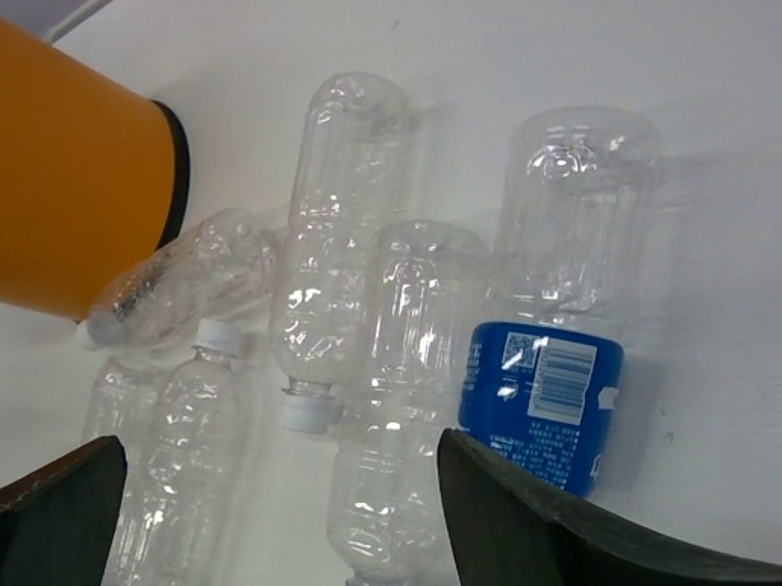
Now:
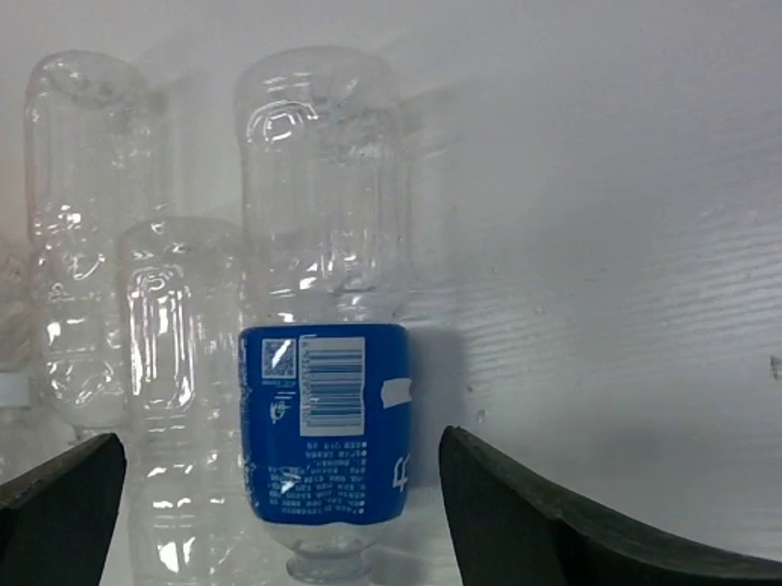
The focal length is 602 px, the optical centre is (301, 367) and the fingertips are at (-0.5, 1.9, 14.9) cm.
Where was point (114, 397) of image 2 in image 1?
[339, 358]
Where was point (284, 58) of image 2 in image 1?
[569, 112]
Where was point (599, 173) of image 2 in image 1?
out of view
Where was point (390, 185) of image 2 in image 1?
[630, 229]
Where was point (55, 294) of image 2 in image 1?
[307, 265]
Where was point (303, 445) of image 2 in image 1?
[528, 423]
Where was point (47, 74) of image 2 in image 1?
[336, 88]
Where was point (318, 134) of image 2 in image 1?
[584, 178]
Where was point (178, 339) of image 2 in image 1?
[420, 320]
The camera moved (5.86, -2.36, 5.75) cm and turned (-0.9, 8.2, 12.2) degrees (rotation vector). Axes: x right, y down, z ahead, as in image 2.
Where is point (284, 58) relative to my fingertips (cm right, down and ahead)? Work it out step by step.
In image 1: (569, 112)
Lens distortion: small
Without the rotation = (569, 112) rotated by (0.9, -8.2, -12.2) degrees = (416, 72)
Disparity in x = 416 - 284 = 132 px
Pixels from centre = 416 - 301 = 115 px
Depth = (focal length × move right - pixels from centre × move ahead) / disparity = (602 × 5.86 - 115 × 5.75) / 132 = (3527.72 - 661.25) / 132 = 2866.47 / 132 = 21.7 cm
Right of the camera ≈ -0.6 cm
Down from the camera ≈ -11.3 cm
Offset = (right, down, depth) - fingertips = (-0.6, -11.3, 21.7) - (-0.5, 1.9, 14.9) = (-0.1, -13.2, 6.8) cm
Between the fingers? no
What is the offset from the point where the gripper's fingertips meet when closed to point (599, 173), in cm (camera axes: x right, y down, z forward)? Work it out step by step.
In image 1: out of view, so can't triangulate
Depth by eye ≈ 20.3 cm
Right of the camera ≈ 10.2 cm
Down from the camera ≈ -6.7 cm
Offset = (right, down, depth) - fingertips = (10.2, -6.7, 20.3) - (-0.5, 1.9, 14.9) = (10.7, -8.6, 5.4) cm
Between the fingers? no
